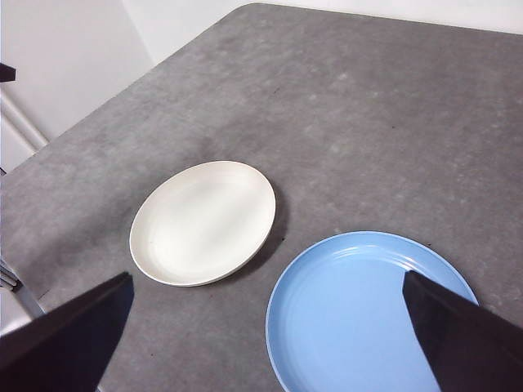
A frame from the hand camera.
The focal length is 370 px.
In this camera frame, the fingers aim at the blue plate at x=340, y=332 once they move down.
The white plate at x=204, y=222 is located thirty-nine centimetres from the end effector's fingertips.
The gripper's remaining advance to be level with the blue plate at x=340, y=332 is nineteen centimetres.
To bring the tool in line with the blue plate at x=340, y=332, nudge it right.
